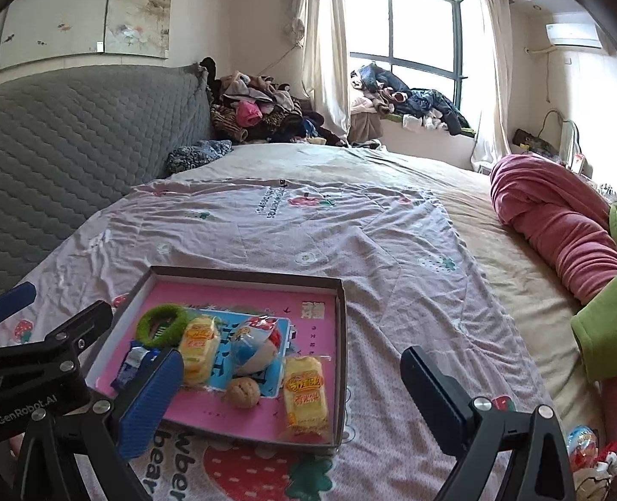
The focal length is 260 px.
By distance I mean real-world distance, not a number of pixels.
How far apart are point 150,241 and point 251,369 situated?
1.280ft

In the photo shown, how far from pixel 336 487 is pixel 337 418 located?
0.07m

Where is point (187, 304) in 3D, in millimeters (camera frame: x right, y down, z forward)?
(-176, 76, 347)

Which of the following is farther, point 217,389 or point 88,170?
point 88,170

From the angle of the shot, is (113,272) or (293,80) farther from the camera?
(293,80)

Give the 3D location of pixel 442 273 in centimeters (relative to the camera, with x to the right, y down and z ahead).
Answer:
(23.9, 3.7, 42.3)

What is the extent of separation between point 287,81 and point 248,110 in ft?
2.99

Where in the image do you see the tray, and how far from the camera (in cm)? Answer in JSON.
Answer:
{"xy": [341, 351], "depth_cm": 27.4}

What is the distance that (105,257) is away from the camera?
0.43 meters

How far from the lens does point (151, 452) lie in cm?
16.8

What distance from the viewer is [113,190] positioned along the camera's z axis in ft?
2.44

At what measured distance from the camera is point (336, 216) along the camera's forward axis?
0.58m

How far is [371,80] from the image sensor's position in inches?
88.86

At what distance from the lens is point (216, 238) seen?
0.48 meters

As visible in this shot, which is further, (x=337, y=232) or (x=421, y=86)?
(x=421, y=86)

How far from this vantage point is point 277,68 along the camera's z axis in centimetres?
201.5

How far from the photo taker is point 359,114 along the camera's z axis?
7.281 ft

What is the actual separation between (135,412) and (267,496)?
184 mm
